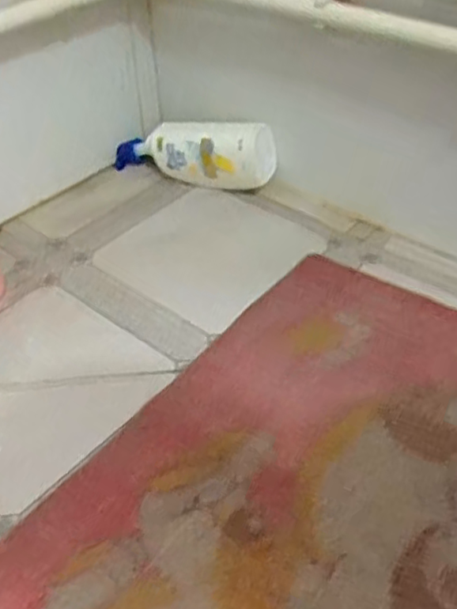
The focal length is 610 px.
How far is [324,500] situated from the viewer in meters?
0.56

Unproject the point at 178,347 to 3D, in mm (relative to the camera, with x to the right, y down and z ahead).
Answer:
(-59, 51, 708)

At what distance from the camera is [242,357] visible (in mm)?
696

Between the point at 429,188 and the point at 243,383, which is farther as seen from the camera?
the point at 429,188

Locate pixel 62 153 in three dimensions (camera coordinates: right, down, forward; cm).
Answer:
(-29.5, -26.7, 108.8)

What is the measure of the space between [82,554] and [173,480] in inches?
4.18

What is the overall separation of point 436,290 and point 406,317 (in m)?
0.07

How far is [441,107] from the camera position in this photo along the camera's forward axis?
27.75 inches

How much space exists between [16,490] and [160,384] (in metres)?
0.18

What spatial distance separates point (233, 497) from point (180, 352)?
19.9cm

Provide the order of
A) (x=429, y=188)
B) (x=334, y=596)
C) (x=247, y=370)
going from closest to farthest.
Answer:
(x=334, y=596) → (x=247, y=370) → (x=429, y=188)

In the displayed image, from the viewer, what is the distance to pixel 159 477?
22.96 inches

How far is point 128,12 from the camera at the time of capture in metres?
0.94

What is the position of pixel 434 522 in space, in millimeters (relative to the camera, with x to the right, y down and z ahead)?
(187, 197, 540)

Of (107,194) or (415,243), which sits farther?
(107,194)

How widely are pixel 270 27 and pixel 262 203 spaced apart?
0.783 ft

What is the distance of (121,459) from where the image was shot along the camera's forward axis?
0.60 m

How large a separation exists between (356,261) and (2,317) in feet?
1.53

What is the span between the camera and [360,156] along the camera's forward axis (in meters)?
0.84

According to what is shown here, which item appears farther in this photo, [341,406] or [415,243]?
[415,243]

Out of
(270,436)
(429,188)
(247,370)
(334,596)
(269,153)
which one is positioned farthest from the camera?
(269,153)

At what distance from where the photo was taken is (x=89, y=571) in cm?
51.5

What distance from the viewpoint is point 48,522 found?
0.55 metres
